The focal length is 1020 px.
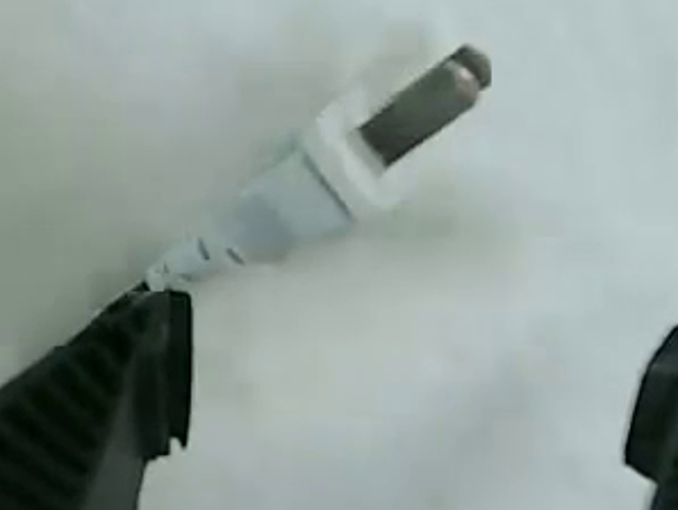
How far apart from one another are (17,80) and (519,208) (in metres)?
0.08

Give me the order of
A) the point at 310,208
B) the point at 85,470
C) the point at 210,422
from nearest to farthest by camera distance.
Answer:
the point at 85,470
the point at 310,208
the point at 210,422

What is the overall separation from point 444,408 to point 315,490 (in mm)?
26

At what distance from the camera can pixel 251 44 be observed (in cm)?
14.3

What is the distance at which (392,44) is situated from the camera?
0.14 metres

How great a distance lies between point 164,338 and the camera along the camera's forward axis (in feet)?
0.40

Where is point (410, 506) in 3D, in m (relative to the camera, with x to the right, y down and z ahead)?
(0.012, 0.041, 0.172)

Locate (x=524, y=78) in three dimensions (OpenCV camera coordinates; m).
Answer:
(0.026, -0.025, 0.146)

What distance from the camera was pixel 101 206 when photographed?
0.498 feet

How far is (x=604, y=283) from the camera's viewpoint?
15.7 cm

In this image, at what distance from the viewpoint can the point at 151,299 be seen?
0.13m

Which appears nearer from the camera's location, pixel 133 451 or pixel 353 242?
pixel 133 451

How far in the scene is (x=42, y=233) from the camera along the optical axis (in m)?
0.15

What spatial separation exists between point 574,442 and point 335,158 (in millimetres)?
69

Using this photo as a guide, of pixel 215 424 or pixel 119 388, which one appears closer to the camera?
pixel 119 388

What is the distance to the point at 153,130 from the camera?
148mm

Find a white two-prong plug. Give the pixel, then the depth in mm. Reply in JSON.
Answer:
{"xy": [385, 133], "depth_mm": 127}
